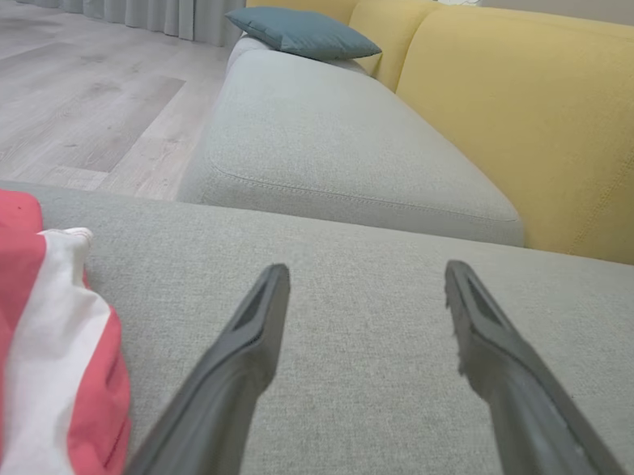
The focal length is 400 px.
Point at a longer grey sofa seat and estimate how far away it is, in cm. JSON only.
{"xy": [369, 434], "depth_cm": 20.0}
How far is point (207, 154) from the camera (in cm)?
57.6
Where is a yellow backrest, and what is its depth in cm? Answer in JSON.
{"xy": [614, 119], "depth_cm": 60.1}
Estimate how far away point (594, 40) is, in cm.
68.7
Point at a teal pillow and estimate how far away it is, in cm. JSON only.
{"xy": [304, 34], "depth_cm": 148.1}
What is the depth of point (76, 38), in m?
2.271
